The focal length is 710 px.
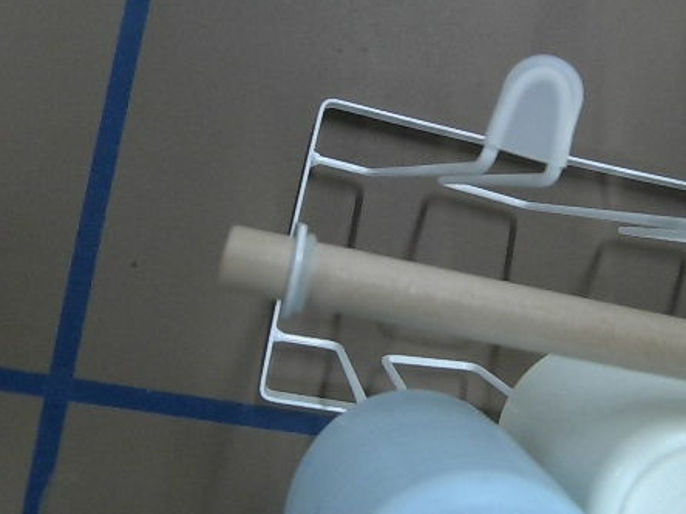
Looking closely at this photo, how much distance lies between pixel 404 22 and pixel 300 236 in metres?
0.203

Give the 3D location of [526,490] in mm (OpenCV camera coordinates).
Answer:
(37, 47, 145)

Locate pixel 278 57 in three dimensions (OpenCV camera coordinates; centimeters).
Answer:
(-2.8, -8.8, 31.5)

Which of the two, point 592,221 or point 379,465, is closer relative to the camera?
point 379,465

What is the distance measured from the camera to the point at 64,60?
12.20 inches

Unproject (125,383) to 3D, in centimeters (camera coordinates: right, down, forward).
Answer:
(-9.2, 5.4, 31.6)

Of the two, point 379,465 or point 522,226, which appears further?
point 522,226

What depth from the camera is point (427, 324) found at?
0.497 ft

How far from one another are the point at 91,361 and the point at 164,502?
0.223 ft

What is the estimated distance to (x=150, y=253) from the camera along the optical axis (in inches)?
12.38

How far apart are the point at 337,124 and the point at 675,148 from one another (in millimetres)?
161

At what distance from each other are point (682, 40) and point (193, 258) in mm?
249

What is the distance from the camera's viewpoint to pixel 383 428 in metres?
0.176

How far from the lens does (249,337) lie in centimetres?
31.8

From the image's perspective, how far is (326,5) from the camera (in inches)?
12.42

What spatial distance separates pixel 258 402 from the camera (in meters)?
0.319

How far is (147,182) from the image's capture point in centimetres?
31.3

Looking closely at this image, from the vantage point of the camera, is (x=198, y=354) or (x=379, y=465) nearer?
(x=379, y=465)

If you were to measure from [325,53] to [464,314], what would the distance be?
198 millimetres

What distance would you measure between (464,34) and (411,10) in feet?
0.087

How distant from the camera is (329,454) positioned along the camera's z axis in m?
0.181
